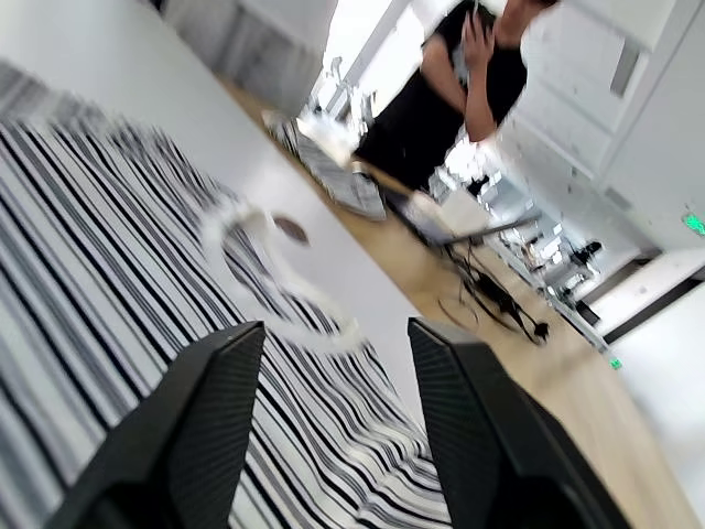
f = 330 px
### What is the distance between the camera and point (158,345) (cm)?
17.1 cm or so.

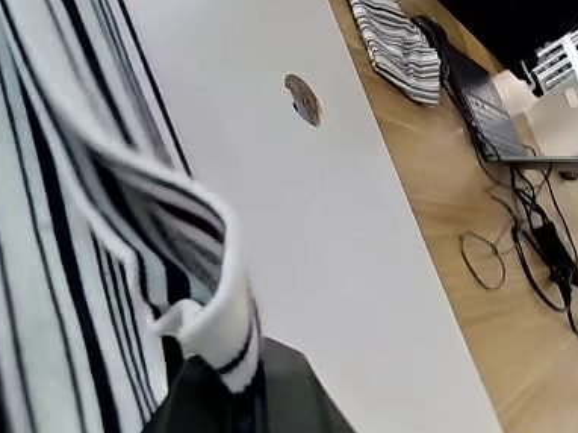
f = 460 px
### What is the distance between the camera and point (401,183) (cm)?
48.7 cm or so.

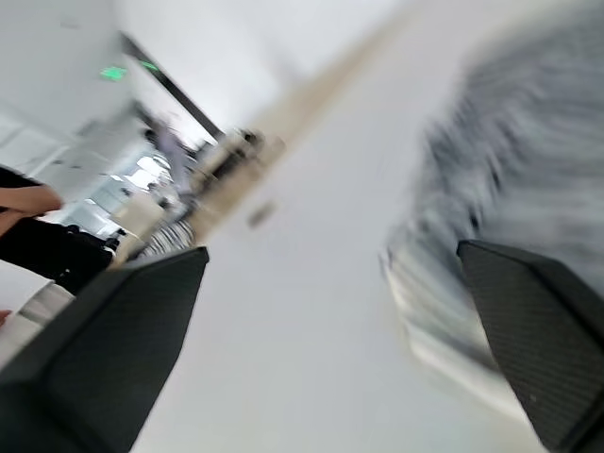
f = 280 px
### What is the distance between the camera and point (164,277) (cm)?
7.4 cm or so.

